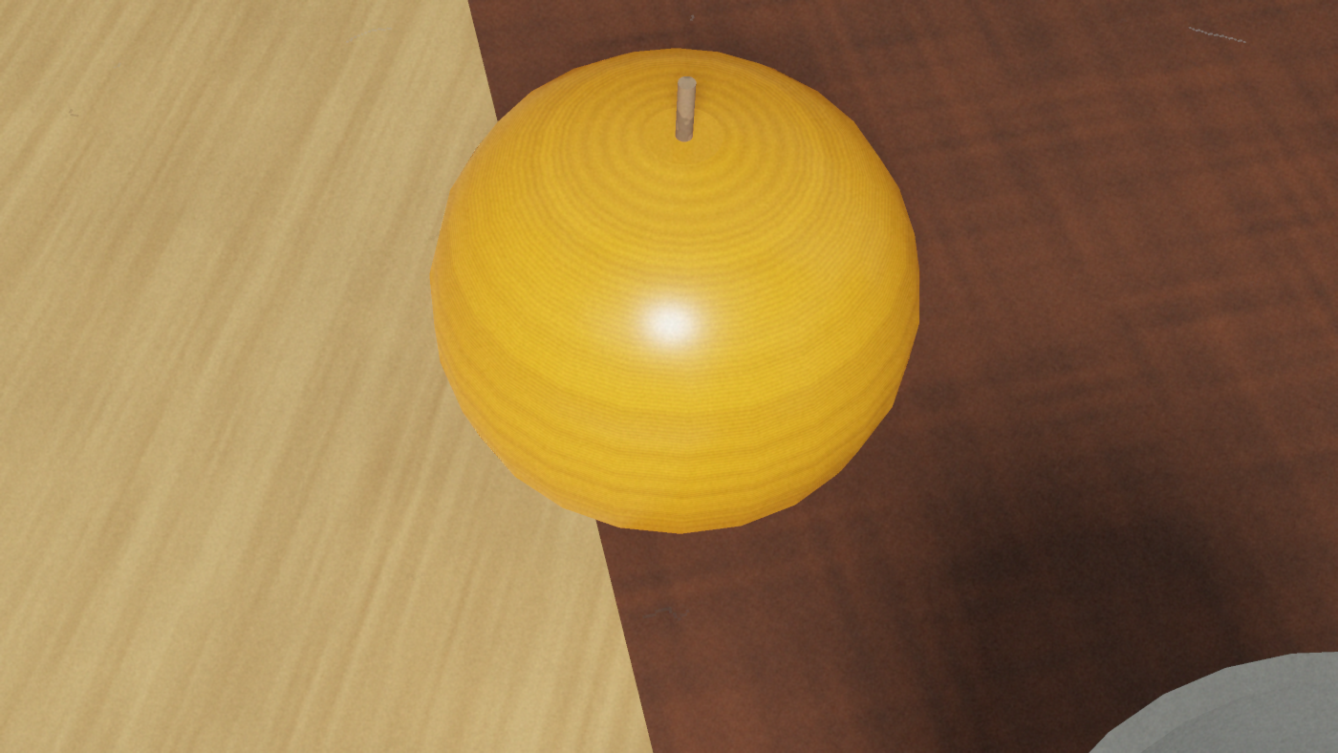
Let me check the distance from pixel (578, 163) to pixel (562, 324). In centimetres, please. Reply in plain English.
Answer: The Euclidean distance from pixel (578, 163) to pixel (562, 324) measures 2.3 centimetres.
Let me check the distance from pixel (791, 200) to pixel (754, 498). In centimetres, please. Reply in plain English.
Answer: The Euclidean distance from pixel (791, 200) to pixel (754, 498) measures 4.5 centimetres.
Let me check the distance from pixel (474, 358) to pixel (1176, 330). In centimetres, please. Reply in plain English.
Answer: The Euclidean distance from pixel (474, 358) to pixel (1176, 330) measures 14.1 centimetres.
Which one is closer to the lens, pixel (474, 358) or pixel (1309, 748), in this image? Reply in plain English.
Answer: Between pixel (474, 358) and pixel (1309, 748), the lens is nearest to pixel (1309, 748).
Can you tell how far pixel (578, 163) is from the camera? In centimetres, please. Reply in plain English.
Answer: From the lens, pixel (578, 163) is about 21.4 centimetres away.
In this photo, does pixel (562, 324) lie less than 8.7 centimetres from the point the shot was taken from?
Answer: No
Depth comparison between pixel (791, 200) and pixel (1176, 330): which is farther? Reply in plain English.
Answer: Of pixel (791, 200) and pixel (1176, 330), the camera is farther from pixel (1176, 330).
Checking: how far is pixel (754, 498) from my camera right now? In centimetres, please. Reply in plain English.
Answer: From the viewpoint of this photo, pixel (754, 498) is 22.5 centimetres away.
